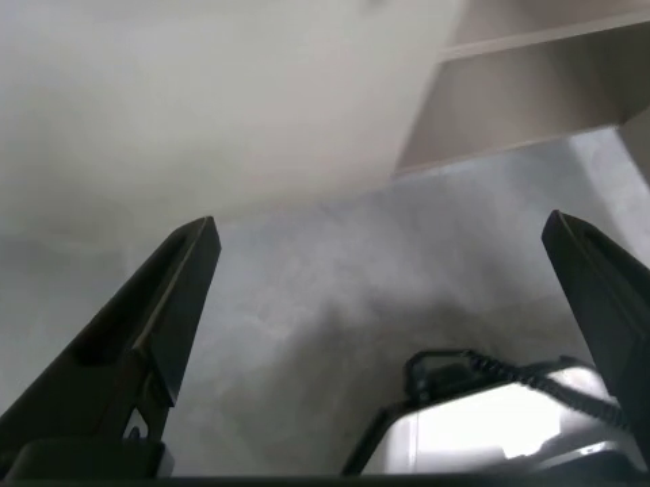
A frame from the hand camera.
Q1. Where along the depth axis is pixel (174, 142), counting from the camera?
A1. approx. 360 mm

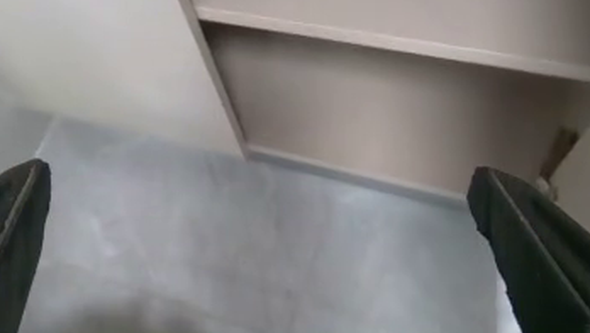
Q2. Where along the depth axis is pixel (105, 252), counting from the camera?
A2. approx. 900 mm

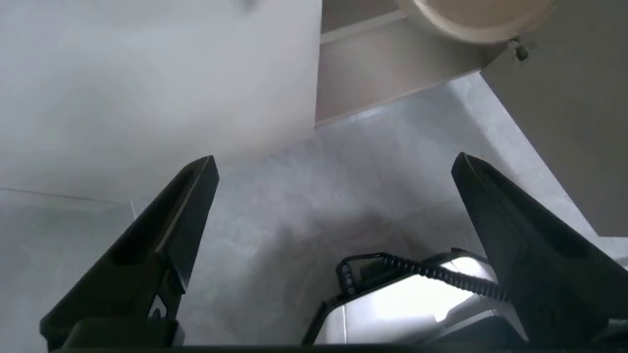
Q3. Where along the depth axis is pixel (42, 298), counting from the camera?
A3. approx. 471 mm

